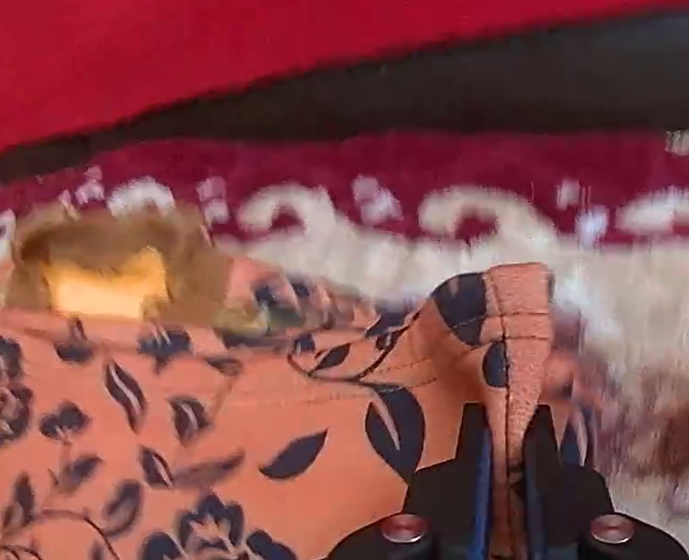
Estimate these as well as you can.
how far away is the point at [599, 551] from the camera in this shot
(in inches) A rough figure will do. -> 3
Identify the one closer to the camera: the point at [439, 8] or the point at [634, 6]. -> point at [634, 6]
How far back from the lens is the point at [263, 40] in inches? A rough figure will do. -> 16
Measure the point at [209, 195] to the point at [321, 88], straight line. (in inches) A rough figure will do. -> 5
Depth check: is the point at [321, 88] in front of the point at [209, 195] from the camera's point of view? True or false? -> false
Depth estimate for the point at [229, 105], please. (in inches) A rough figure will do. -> 17
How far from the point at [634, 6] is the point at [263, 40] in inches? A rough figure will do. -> 11
